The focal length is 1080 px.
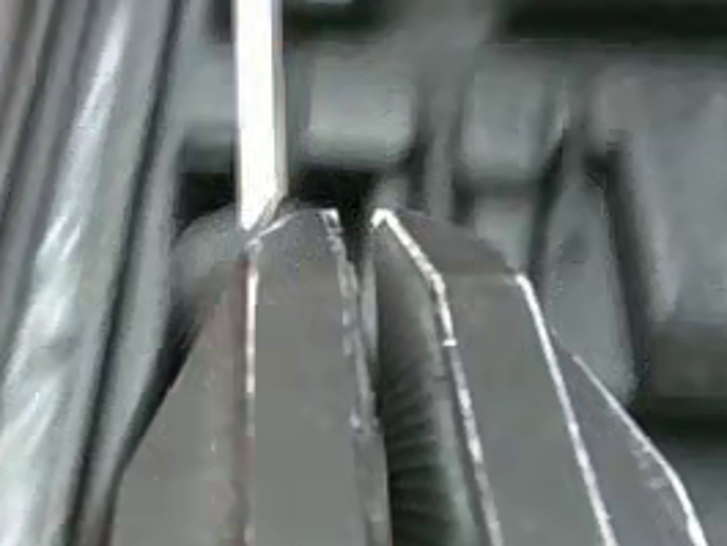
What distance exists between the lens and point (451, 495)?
64mm

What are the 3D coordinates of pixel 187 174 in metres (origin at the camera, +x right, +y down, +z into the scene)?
(-0.022, -0.012, 0.134)

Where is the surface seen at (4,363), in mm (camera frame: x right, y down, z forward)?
(-42, 10, 122)

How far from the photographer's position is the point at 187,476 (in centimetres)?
6.1

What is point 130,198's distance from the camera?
13.5 cm

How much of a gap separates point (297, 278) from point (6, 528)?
5.5 centimetres

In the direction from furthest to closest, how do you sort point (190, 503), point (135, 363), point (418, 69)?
point (418, 69)
point (135, 363)
point (190, 503)

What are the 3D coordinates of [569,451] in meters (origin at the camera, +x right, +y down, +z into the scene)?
(0.012, 0.011, 0.065)

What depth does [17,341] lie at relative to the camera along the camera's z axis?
0.408 feet

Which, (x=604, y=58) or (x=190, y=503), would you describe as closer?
(x=190, y=503)

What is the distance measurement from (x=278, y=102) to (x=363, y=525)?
0.313 ft

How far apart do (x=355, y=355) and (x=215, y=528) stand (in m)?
0.015

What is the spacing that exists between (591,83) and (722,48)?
1.25 inches

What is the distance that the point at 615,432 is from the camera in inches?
2.63

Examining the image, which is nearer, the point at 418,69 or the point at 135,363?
the point at 135,363

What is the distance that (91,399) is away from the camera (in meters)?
0.120

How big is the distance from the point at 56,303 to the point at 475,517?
0.079 metres

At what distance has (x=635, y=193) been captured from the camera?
5.47 inches

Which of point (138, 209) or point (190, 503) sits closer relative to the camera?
point (190, 503)

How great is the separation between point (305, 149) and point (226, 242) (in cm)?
2.2

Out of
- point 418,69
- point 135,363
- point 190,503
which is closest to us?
point 190,503

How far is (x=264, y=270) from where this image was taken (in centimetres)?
7.8

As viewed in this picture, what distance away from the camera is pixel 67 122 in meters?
0.143
